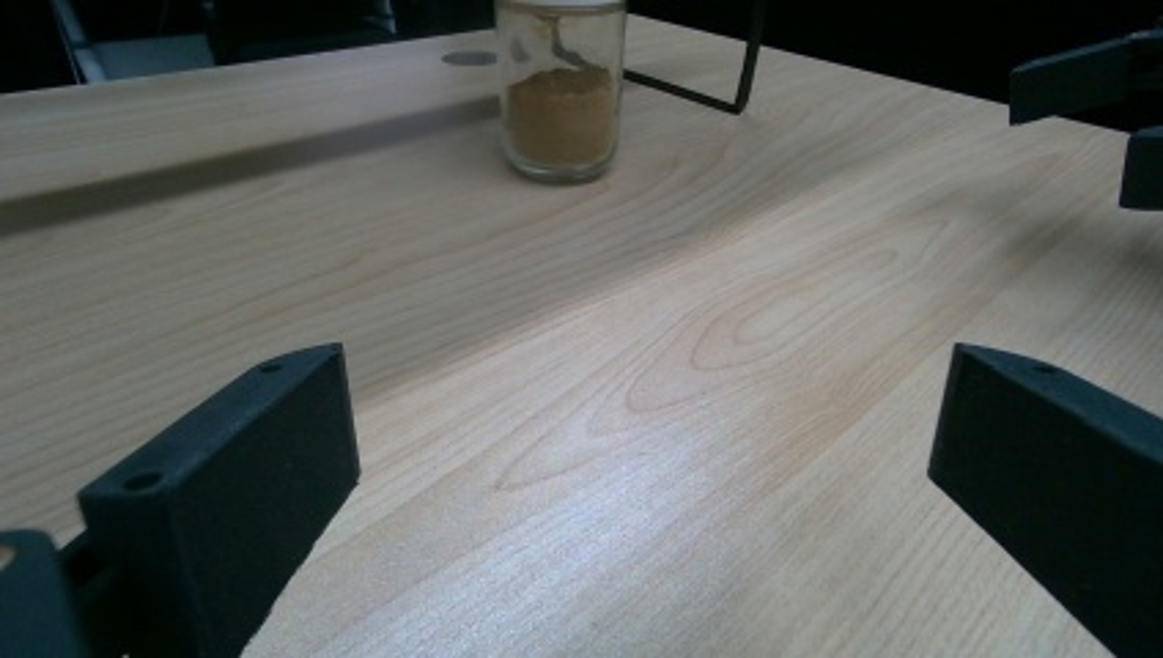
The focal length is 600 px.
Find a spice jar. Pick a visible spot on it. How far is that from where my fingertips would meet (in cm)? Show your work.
Where the fingertips would meet: pixel (632, 369), depth ≈ 11.4 cm
Spice jar: pixel (558, 89), depth ≈ 21.6 cm
Forward = object depth − fingertip depth = 21.6 − 11.4 = 10.2 cm
Right of the fingertips ≈ -1.8 cm
Down from the fingertips ≈ -9.5 cm
Total distance = √(forward² + right² + down²) = √(10.2² + (-1.8)² + (-9.5)²) = 14.1 cm
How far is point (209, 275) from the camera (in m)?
0.179
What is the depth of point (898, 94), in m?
0.357
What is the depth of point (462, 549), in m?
0.108
